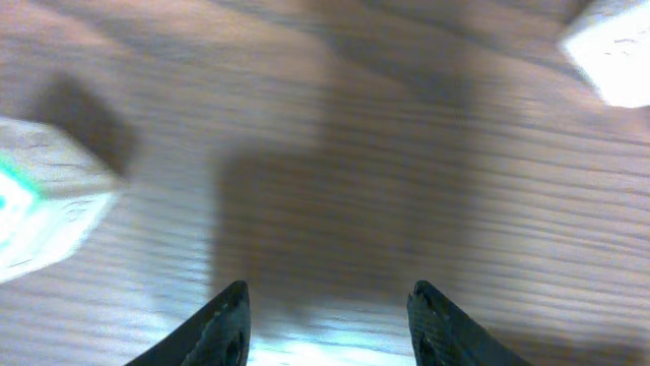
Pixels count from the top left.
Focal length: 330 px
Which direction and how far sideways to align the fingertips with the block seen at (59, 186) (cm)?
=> left: 6.0 cm
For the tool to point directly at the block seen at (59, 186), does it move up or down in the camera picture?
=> up
